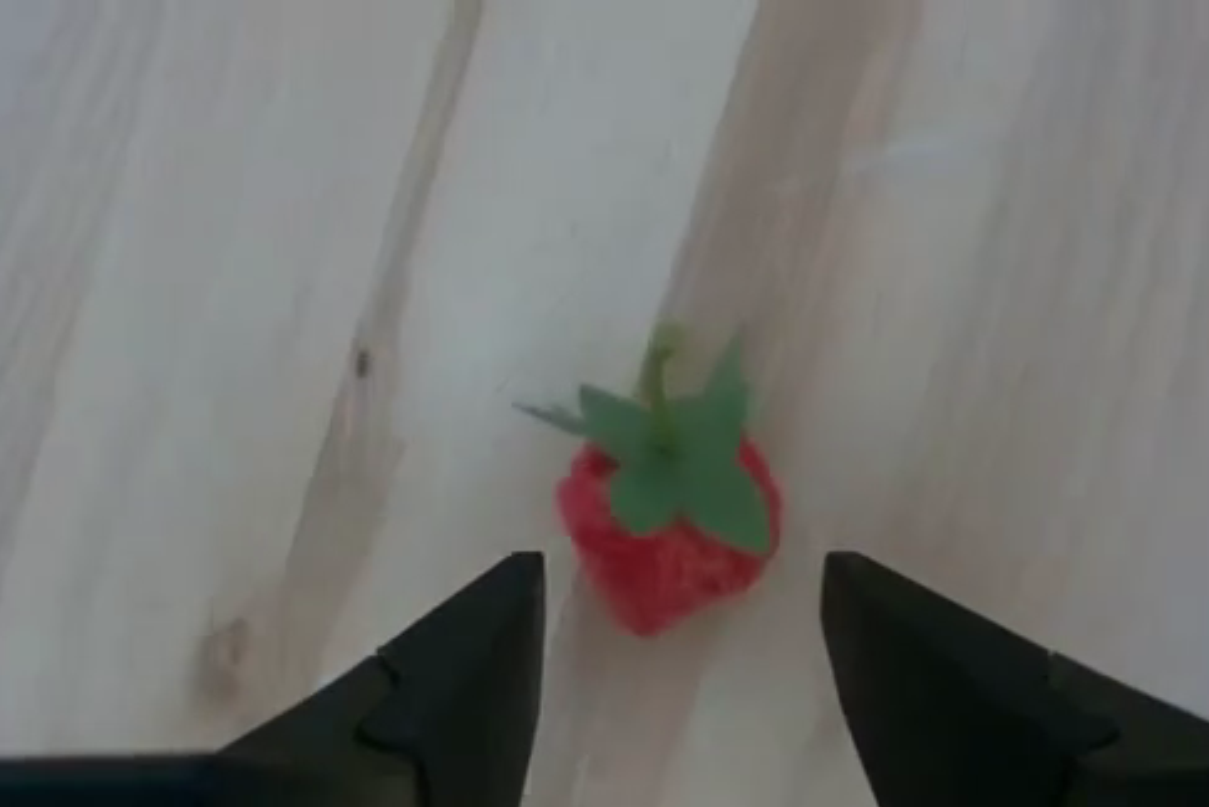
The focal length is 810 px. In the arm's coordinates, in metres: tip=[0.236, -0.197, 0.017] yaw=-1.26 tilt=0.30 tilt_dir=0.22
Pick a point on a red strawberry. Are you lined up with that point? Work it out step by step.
Red strawberry: pixel (661, 510)
Going straight down, the gripper lands at: (677, 568)
Offset right in the picture ≈ -0.002 m
Offset up in the picture ≈ 0.009 m
Picture right, in the arm's axes = (cos(yaw), sin(yaw)) = (cos(-1.26), sin(-1.26)) = (0.306, -0.952)
Picture up, in the arm's axes = (-sin(yaw), cos(yaw)) = (0.952, 0.306)
Move = offset right × picture right + offset up × picture up = -0.002 × (0.306, -0.952) + 0.009 × (0.952, 0.306) = (0.008, 0.005) m
New position = tip + move = (0.236, -0.197) + (0.008, 0.005) = (0.244, -0.192) m
Distance to move = √(0.008² + 0.005²) = 0.009 m
Lined up (within 0.02 m)? 0.009 < 0.02, so yes
